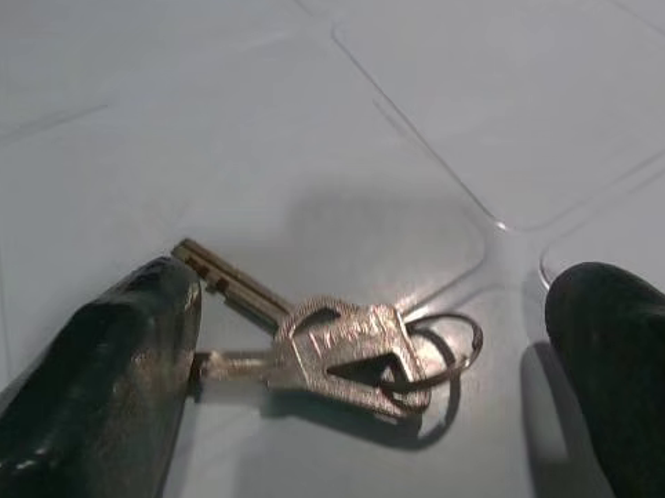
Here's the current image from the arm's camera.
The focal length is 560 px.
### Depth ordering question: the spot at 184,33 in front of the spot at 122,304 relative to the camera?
No.

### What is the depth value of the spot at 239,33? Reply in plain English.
Around 18.2 cm.

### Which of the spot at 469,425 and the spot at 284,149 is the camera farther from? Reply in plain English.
the spot at 284,149

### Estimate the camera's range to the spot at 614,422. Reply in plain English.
Maybe 8.2 cm.

